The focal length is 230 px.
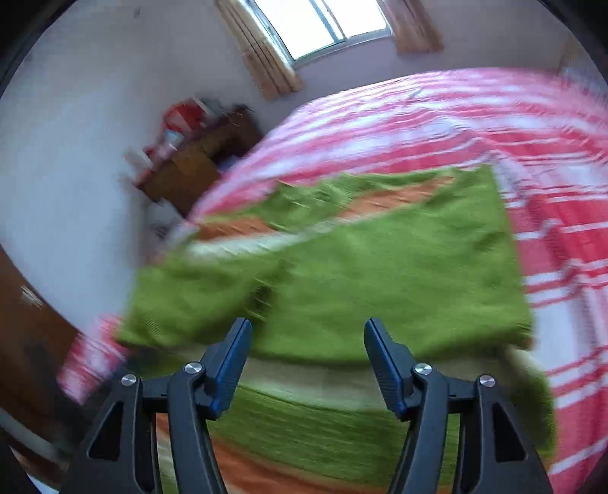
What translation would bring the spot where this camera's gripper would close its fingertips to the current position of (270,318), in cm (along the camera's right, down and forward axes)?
(-2.8, 0.7, 4.0)

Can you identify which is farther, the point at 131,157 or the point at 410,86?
the point at 131,157

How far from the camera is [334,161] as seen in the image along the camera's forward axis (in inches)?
12.30

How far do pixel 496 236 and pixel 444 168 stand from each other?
0.377 ft

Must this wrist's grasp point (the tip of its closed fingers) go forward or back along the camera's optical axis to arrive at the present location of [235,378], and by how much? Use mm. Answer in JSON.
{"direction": "back", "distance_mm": 48}

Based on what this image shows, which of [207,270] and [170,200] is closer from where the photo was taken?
[207,270]

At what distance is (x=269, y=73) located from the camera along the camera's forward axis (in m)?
1.45

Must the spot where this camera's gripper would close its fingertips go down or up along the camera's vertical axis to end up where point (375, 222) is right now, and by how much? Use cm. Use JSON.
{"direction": "up", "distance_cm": 6.8}

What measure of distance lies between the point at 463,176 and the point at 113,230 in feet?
6.30

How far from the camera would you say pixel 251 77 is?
1.56 metres

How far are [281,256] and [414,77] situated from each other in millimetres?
979

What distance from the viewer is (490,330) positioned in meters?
0.08

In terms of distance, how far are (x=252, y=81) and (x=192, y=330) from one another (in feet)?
7.22

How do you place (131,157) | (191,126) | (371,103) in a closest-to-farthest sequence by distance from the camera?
(371,103)
(131,157)
(191,126)

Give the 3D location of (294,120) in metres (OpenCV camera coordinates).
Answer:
(-0.045, -0.523, 0.765)

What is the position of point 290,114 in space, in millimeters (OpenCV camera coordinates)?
(-148, -1297, 1796)

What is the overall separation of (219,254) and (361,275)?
0.594 feet

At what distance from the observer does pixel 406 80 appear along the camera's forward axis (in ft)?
2.12

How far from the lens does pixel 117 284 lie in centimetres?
127.9

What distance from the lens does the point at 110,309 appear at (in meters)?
1.21

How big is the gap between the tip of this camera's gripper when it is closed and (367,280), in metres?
0.05

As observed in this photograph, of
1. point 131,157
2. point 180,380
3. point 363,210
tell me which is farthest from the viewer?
point 131,157

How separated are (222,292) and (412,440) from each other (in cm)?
19.7

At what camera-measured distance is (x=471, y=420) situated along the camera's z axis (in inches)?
1.86

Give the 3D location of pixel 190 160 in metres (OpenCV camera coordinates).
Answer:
(-0.798, -0.684, 1.366)

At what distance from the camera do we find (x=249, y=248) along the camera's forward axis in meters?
0.25

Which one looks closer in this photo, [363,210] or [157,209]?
[363,210]
